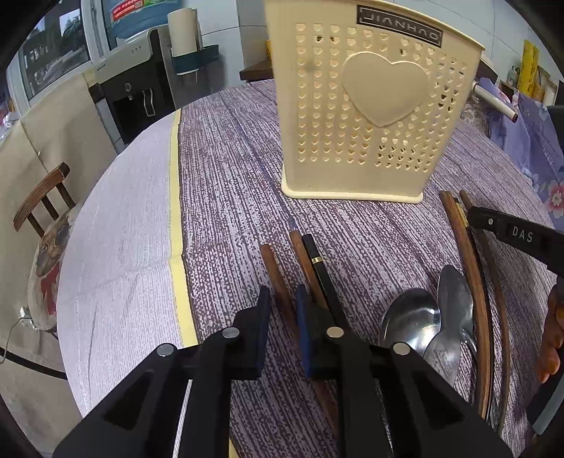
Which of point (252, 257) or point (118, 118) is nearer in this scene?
point (252, 257)

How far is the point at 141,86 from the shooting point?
452 mm

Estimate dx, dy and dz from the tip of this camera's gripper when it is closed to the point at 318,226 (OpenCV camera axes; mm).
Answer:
(27, -42, 29)

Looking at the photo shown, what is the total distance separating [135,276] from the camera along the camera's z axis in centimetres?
13.9

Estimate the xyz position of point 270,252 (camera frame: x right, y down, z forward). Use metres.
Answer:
(-0.008, 0.011, 0.146)

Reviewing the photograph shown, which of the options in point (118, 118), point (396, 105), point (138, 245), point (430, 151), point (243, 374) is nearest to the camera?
point (243, 374)

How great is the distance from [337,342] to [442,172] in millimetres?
243

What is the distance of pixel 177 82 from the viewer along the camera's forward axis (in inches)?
19.85

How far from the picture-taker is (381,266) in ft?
0.448

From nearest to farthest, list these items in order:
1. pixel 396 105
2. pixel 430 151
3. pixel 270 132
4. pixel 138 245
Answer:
pixel 396 105 < pixel 430 151 < pixel 138 245 < pixel 270 132

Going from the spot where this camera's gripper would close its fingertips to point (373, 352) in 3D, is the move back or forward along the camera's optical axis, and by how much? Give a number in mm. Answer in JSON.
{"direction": "back", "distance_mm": 63}

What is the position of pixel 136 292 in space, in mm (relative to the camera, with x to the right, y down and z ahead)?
(-110, 42, 132)

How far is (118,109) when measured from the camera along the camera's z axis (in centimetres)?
52.5

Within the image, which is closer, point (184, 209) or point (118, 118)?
point (184, 209)

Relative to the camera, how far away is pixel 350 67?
0.087m

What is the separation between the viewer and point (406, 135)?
121 millimetres

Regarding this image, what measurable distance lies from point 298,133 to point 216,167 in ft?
0.368

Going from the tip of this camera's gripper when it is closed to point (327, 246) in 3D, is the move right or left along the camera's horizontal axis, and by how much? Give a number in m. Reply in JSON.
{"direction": "right", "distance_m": 0.031}

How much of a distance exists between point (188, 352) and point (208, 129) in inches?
11.28

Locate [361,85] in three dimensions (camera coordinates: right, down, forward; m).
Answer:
(0.045, -0.086, 0.095)

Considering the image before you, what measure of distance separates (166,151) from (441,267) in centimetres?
32.6

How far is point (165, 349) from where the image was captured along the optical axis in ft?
0.202

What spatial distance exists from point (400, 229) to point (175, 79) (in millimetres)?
740

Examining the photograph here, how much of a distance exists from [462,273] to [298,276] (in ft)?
0.438

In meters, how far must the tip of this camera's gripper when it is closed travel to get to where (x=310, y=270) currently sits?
0.023

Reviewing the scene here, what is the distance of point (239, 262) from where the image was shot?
0.474 ft
